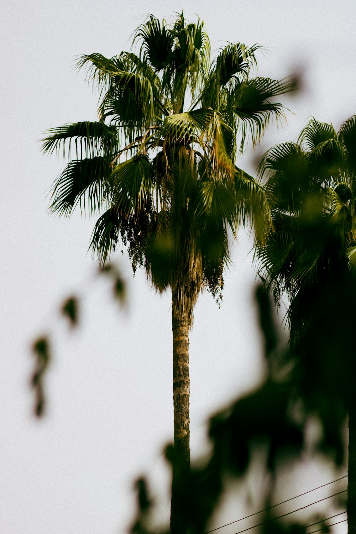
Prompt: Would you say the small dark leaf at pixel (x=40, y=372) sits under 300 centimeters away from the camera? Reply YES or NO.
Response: YES

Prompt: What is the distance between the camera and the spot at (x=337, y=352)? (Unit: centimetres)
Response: 69.2

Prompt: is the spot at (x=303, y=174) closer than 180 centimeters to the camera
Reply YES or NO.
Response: YES

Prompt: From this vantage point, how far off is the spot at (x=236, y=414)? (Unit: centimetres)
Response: 68.1

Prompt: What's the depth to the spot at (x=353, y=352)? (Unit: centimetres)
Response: 69.8

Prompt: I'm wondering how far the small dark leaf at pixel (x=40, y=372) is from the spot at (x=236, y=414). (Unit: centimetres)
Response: 53.3

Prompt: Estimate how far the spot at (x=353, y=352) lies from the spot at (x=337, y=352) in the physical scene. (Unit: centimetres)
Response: 1.6

